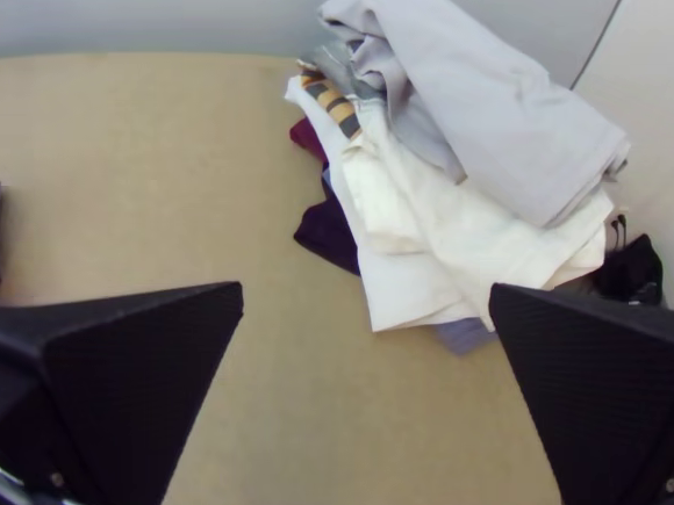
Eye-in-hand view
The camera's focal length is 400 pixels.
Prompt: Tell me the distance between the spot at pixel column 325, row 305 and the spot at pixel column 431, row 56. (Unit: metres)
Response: 0.241

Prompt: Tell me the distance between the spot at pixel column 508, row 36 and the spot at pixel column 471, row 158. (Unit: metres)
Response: 0.484

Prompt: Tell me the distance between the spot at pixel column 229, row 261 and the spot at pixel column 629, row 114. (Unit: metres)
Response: 0.746

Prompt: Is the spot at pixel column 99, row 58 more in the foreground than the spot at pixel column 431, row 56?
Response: no

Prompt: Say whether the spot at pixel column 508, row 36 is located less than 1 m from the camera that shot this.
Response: yes

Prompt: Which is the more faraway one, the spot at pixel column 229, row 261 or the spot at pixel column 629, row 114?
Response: spot at pixel column 629, row 114

